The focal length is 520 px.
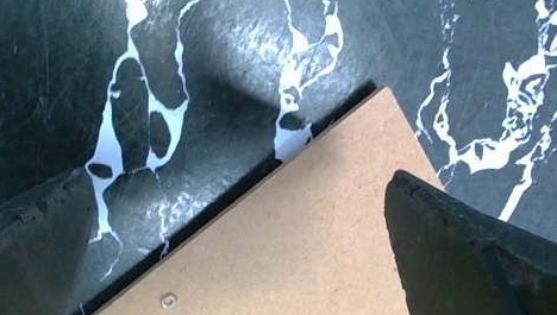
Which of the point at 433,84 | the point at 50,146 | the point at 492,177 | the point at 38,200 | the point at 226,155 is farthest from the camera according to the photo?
the point at 492,177

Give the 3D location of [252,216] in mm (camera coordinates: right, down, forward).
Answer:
(-9, 19, 173)

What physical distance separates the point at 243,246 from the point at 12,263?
0.292 ft

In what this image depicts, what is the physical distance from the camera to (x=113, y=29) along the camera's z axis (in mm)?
136

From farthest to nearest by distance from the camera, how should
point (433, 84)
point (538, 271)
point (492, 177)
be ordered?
point (492, 177), point (433, 84), point (538, 271)

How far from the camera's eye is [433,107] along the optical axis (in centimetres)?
18.6

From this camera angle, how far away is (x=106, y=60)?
0.455ft

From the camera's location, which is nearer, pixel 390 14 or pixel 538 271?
pixel 538 271

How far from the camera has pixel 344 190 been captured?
18.4cm

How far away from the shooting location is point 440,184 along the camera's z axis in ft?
0.653

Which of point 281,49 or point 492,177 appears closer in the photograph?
point 281,49

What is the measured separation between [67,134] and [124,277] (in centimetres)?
5.1

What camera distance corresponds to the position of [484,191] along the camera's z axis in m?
0.210

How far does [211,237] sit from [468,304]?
9.1cm

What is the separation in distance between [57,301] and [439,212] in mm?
90

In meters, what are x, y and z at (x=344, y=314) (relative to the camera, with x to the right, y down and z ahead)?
(0.025, 0.060, 0.204)

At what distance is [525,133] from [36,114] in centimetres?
17.8

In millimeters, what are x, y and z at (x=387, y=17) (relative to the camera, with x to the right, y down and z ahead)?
(35, -46, 167)

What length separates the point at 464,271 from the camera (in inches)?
3.93

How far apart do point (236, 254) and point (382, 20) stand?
9.1 cm

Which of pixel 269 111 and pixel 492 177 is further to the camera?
pixel 492 177

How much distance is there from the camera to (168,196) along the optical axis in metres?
0.160

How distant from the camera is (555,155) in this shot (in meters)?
0.218
